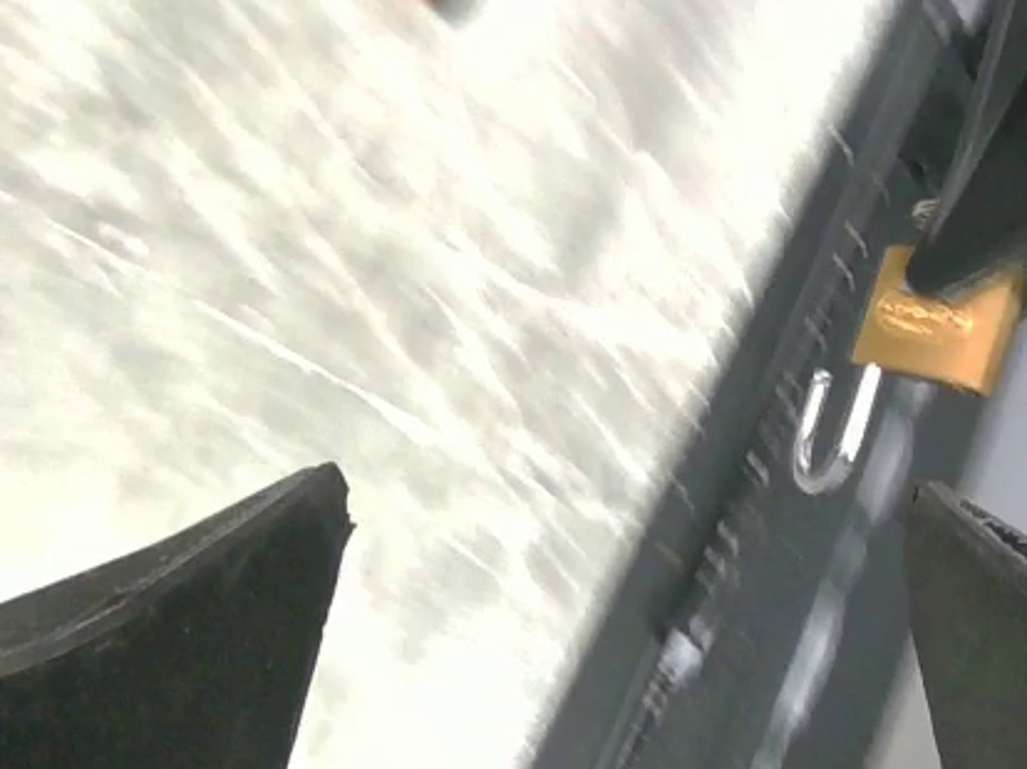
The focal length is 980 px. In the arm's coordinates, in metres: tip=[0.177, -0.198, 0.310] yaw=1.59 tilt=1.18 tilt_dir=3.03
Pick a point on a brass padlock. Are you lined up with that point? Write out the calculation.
Brass padlock: pixel (916, 338)
Spot straight below the gripper: (432, 601)
Offset right in the picture ≈ 0.079 m
Offset up in the picture ≈ 0.048 m
Picture right, in the arm's axes = (cos(yaw), sin(yaw)) = (cos(1.59), sin(1.59)) = (-0.019, 1.000)
Picture up, in the arm's axes = (-sin(yaw), cos(yaw)) = (-1.000, -0.019)
Move = offset right × picture right + offset up × picture up = 0.079 × (-0.019, 1.000) + 0.048 × (-1.000, -0.019) = (-0.050, 0.078) m
Target = tip + move = (0.177, -0.198) + (-0.050, 0.078) = (0.127, -0.120) m
Length of the move = √((-0.050)² + 0.078²) = 0.093 m
Lined up (within 0.02 m)? 0.093 ≥ 0.02, so no
